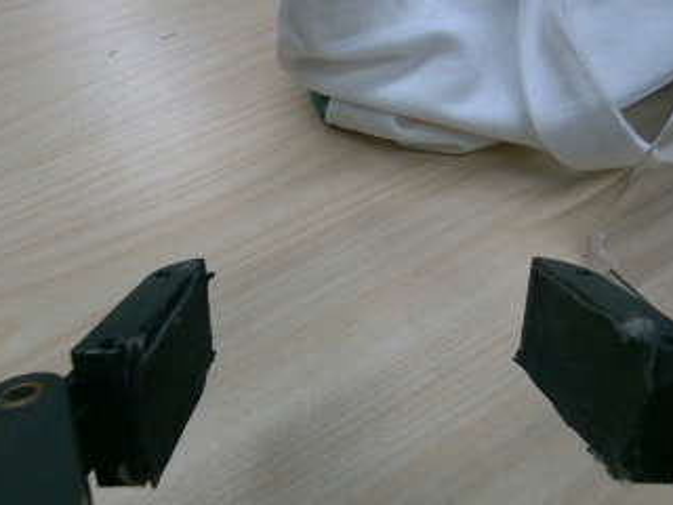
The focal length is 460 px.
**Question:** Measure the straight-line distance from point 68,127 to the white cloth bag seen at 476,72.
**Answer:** 0.190 m.

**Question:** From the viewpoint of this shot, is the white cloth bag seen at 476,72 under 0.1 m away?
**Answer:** No.

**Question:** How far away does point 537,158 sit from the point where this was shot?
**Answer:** 0.197 m.

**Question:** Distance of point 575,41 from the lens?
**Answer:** 0.157 m.

